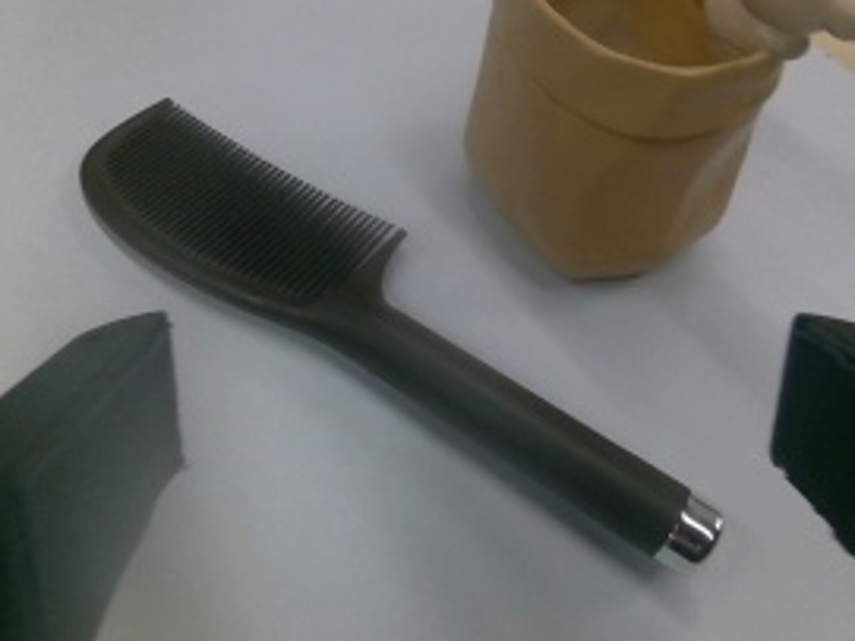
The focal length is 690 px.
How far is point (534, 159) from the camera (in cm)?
18.7
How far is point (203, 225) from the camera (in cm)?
20.7
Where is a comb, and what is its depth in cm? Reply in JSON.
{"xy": [377, 323], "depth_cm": 18.6}
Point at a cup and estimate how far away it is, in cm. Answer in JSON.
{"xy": [604, 121], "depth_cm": 16.4}
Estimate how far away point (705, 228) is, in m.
0.202
